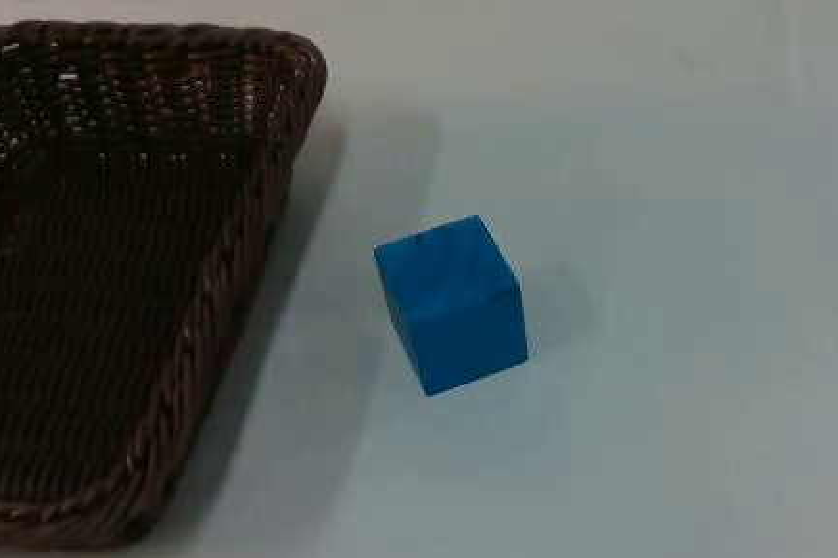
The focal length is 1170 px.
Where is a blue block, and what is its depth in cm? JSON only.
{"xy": [449, 284], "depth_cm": 48.2}
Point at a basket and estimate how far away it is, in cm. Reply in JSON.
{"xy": [125, 150], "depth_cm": 60.7}
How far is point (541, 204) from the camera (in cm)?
58.8
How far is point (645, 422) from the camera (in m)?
0.493
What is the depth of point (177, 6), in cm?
72.6
